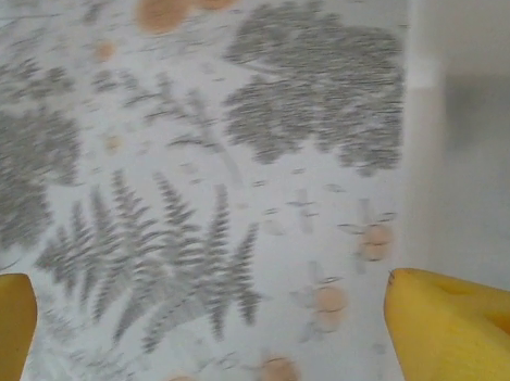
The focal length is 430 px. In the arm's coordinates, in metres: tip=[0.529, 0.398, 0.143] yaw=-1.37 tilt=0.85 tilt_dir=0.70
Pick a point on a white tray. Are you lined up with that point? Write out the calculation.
White tray: pixel (485, 121)
Going straight down, the gripper lands at: (332, 270)
Error right in the image ≈ 0.070 m
Error up in the image ≈ 0.060 m
Image right, in the arm's axes = (cos(yaw), sin(yaw)) = (cos(-1.37), sin(-1.37)) = (0.199, -0.980)
Image up, in the arm's axes = (-sin(yaw), cos(yaw)) = (0.980, 0.199)
Move = error right · image right + error up · image up = 0.070 · (0.199, -0.980) + 0.060 · (0.980, 0.199) = (0.073, -0.057) m
Goal = tip + move = (0.529, 0.398) + (0.073, -0.057) = (0.602, 0.341) m
Length of the move = √(0.073² + (-0.057)²) = 0.093 m
Lined up (within 0.02 m)? 0.093 ≥ 0.02, so no
